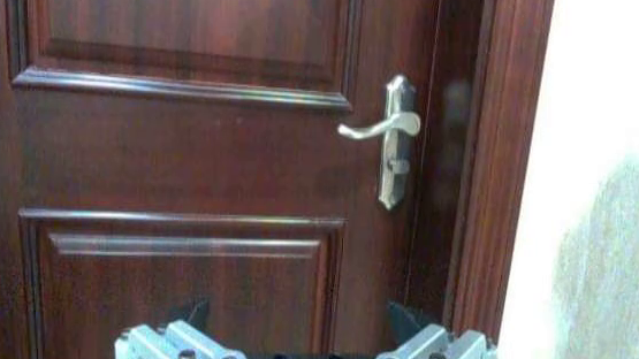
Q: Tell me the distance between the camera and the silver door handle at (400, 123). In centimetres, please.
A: 52.6 cm.
